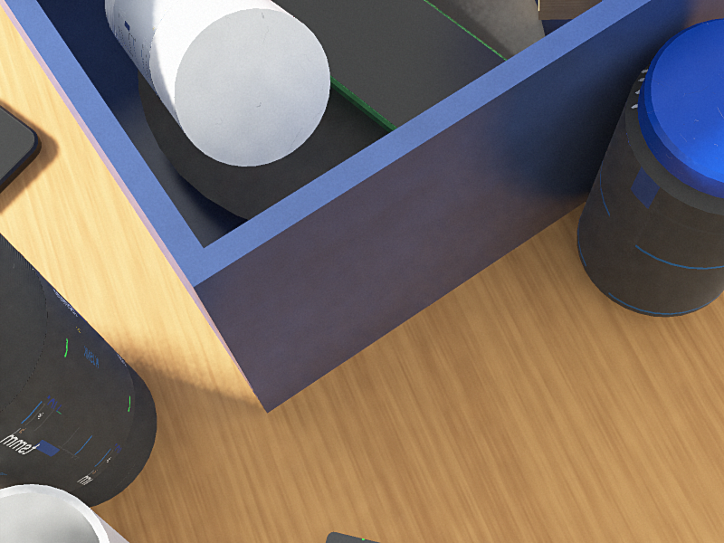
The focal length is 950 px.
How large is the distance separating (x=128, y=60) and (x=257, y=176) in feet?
0.369

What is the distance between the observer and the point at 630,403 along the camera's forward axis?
44.9cm

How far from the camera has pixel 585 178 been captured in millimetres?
456

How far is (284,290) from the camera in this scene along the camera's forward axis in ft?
1.128

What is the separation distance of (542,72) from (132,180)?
0.143 meters

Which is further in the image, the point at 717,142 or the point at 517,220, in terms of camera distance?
the point at 517,220

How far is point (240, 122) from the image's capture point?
0.353 meters

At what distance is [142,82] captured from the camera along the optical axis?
1.632ft

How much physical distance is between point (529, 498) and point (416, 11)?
25.3 centimetres

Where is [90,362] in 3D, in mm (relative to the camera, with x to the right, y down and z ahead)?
(-103, 34, 359)

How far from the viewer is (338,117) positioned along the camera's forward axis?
1.659 ft

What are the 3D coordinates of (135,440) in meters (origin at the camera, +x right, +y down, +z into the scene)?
(-0.101, 0.075, 0.424)

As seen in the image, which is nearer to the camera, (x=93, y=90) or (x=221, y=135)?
(x=93, y=90)

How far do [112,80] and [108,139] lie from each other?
0.222 m

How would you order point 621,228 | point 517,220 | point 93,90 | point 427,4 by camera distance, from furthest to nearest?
point 427,4 > point 517,220 > point 621,228 > point 93,90

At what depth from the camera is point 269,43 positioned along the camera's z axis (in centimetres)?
34.3

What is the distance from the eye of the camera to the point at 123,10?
1.347 ft

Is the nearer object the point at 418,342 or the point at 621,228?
the point at 621,228

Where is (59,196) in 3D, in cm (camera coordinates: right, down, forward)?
(-16.1, -4.0, 50.3)

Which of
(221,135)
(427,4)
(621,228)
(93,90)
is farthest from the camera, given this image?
(427,4)

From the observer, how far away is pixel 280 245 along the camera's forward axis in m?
0.310

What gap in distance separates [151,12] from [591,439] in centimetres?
27.2

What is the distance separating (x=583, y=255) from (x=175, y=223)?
23.1cm
